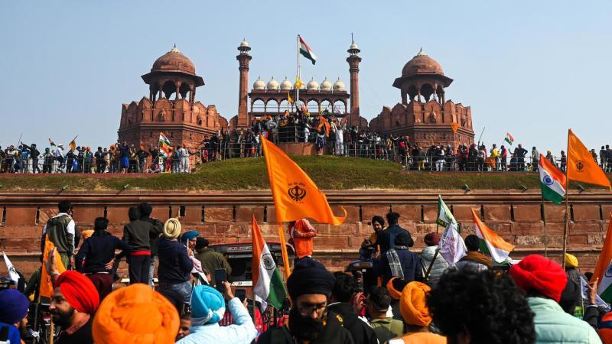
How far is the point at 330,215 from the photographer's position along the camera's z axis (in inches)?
309

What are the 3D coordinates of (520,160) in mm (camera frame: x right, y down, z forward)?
(8359, -462, 23547)

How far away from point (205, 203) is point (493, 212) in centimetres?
890

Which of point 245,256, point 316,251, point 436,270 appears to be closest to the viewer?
point 436,270

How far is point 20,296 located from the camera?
4.71 meters

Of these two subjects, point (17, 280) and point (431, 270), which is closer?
point (431, 270)

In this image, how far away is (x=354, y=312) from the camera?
14.9 ft

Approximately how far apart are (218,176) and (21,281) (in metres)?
9.80

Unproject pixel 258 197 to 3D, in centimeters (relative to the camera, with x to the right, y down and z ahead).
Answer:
(-146, 78, 1842)

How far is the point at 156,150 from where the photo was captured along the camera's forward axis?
24516 mm

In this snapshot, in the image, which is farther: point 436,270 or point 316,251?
point 316,251

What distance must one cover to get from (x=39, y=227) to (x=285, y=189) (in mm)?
12396

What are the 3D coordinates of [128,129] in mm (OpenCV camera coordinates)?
(-12013, -2880, 41000)

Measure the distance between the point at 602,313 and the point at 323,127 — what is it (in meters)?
18.5

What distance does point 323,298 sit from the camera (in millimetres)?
3682

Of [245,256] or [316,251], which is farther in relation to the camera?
[316,251]

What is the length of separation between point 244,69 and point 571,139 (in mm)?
38771

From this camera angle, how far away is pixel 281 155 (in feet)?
26.4

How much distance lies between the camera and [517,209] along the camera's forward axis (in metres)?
18.9

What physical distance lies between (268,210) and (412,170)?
239 inches

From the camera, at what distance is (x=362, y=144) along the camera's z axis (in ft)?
79.9

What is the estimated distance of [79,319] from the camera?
3828 millimetres

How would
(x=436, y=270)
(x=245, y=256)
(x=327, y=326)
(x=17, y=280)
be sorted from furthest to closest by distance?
1. (x=245, y=256)
2. (x=17, y=280)
3. (x=436, y=270)
4. (x=327, y=326)
